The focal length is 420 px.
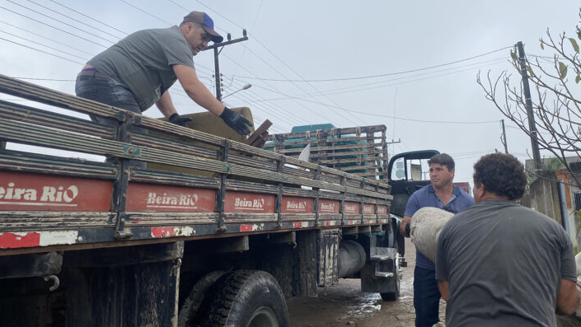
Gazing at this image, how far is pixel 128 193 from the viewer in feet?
6.20

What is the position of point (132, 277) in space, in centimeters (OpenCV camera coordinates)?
(-87, 63, 230)

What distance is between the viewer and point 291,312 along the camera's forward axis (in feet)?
20.2

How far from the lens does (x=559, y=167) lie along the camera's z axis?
18058 mm

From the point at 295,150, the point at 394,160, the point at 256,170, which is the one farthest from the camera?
the point at 295,150

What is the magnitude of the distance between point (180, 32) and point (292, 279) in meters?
2.31

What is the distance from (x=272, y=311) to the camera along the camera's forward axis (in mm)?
3039

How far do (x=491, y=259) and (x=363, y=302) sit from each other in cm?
542

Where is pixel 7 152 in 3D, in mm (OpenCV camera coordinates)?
(-945, -36, 1409)

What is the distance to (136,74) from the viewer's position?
116 inches

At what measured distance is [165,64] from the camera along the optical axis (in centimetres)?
302

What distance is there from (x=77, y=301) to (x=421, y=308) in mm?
2493

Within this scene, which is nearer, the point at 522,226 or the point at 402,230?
the point at 522,226

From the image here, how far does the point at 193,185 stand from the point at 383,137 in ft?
23.1

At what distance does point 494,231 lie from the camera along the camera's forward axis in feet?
6.08

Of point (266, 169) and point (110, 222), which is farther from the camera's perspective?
point (266, 169)

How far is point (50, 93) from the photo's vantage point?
163 centimetres

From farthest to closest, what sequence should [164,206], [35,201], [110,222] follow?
[164,206]
[110,222]
[35,201]

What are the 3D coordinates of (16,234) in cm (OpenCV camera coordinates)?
(-93, 24, 142)

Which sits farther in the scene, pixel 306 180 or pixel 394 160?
pixel 394 160

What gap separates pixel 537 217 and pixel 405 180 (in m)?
5.71

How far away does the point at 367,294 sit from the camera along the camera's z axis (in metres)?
7.64

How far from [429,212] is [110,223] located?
1.90 metres
